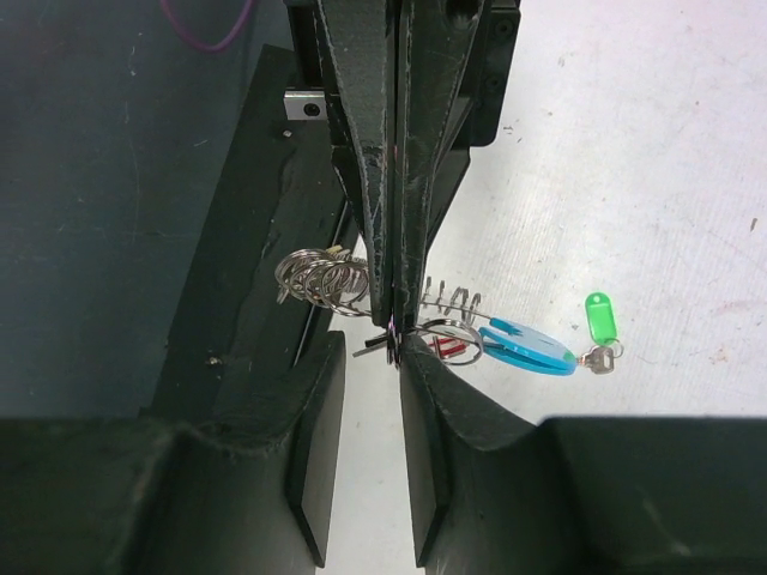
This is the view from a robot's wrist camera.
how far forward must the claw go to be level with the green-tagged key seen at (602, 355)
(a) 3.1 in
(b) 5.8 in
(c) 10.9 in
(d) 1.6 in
(b)
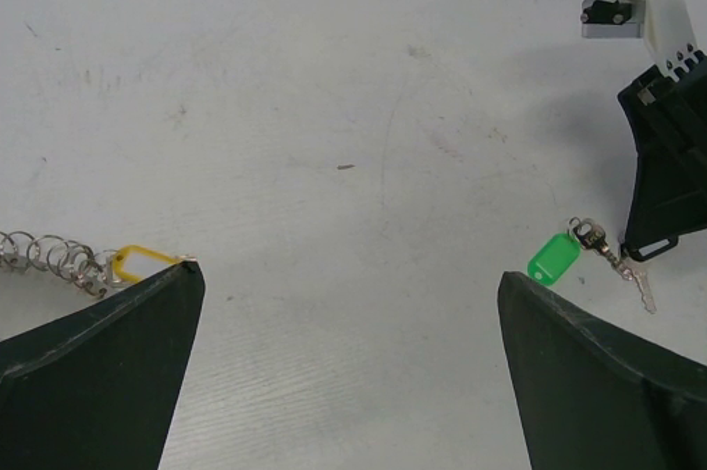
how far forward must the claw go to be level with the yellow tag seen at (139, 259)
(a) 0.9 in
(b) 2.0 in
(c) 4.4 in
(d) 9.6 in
(c)
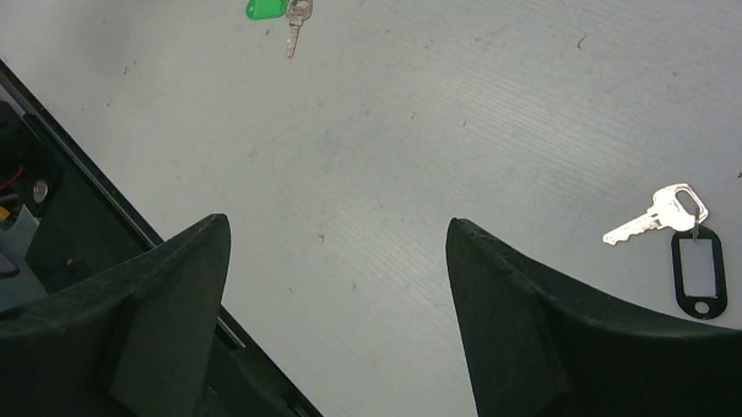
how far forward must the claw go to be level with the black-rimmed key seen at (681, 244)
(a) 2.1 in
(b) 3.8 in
(a)
